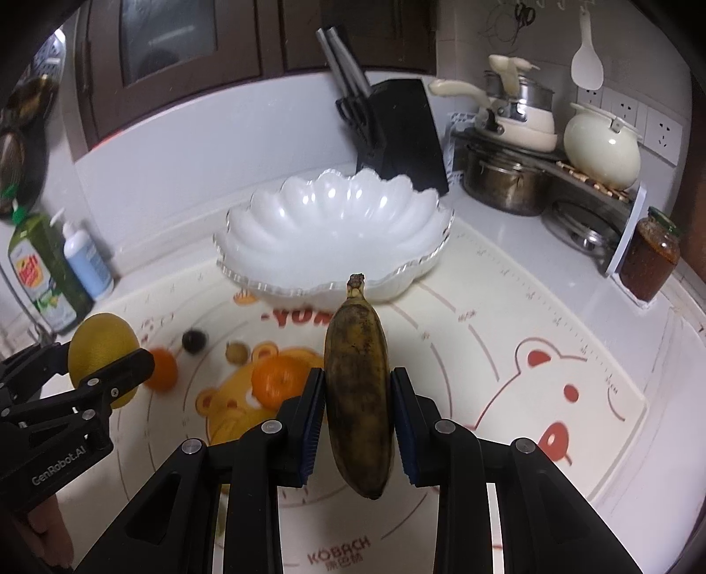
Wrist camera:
Range to point (494, 404)? Use metres. Round it. Leave out the unit. 0.20
How far is point (449, 244) from point (494, 404)? Use metres. Round it. Leave out the unit. 0.24
From the camera's point of view, is point (449, 244) more than 0.3 metres away? (Y/N) Y
Taking point (215, 380) as the closer one, how much farther is point (508, 170)? Use metres. Round it. Leave out the unit. 0.16
Point (339, 72) is how far from the camera? Use metres. Round it. Leave out the unit. 0.31
Where along the depth axis is point (147, 309), counting from the camera? Use metres. Round it. Leave out the unit. 0.31
Distance of point (369, 533) from the lens? Use metres. Round it. Leave out the unit. 0.14
what's the real distance point (339, 72) to point (369, 533)
Use metres. Round it. Leave out the unit. 0.55
